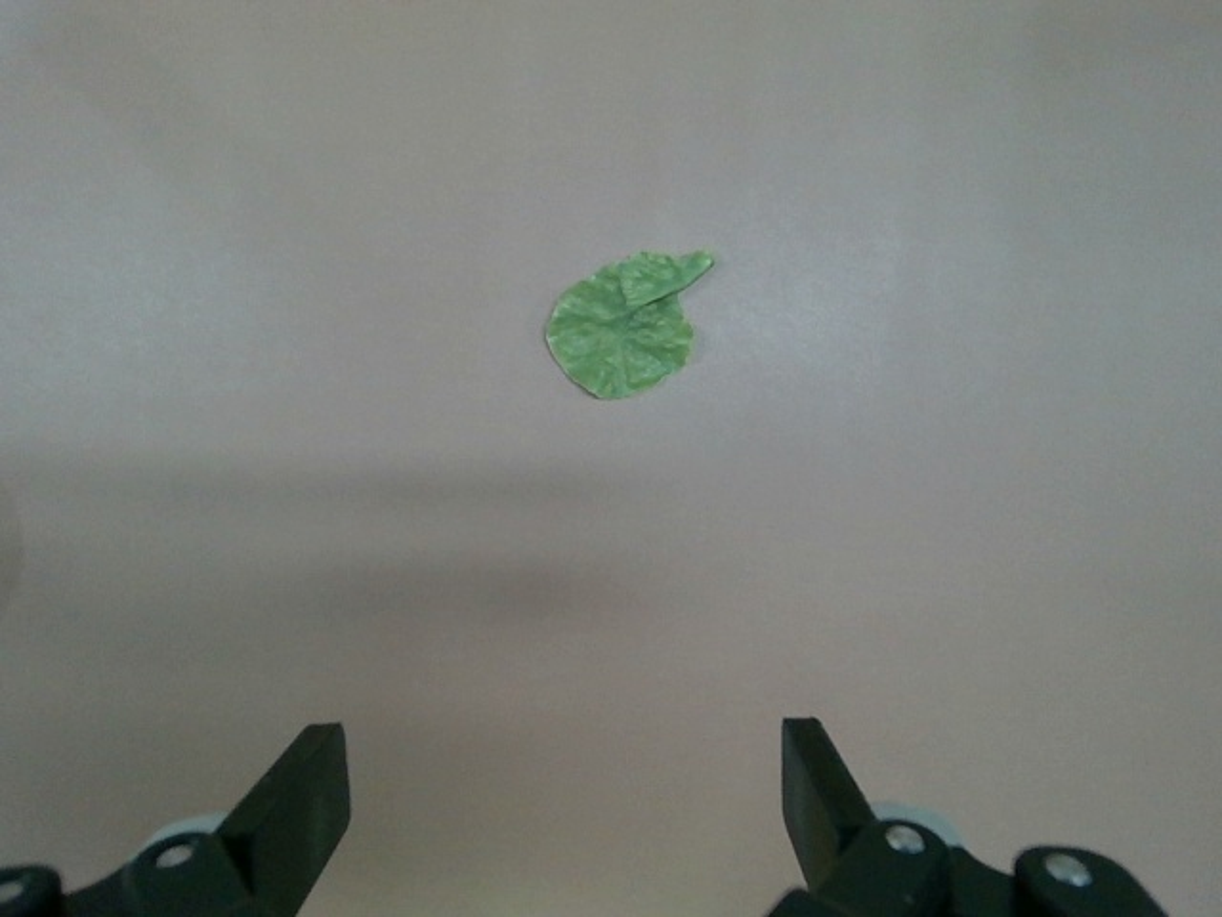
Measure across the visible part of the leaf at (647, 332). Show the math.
Actual size: about 10.0 cm
Opposite edges: (609, 266), (671, 373)
Size in the image = sqrt((671 - 609)^2 + (373 - 266)^2) = 124 px
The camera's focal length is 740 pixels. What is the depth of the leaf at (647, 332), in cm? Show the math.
Depth = focal length * actual size / size in the image = 740 * 10.0 / 124 = 59.7 cm
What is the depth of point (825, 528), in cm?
61.8
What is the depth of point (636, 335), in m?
0.604
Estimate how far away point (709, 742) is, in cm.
64.3
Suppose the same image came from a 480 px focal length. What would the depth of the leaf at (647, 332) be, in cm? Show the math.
Depth = focal length * actual size / size in the image = 480 * 10.0 / 124 = 38.7 cm
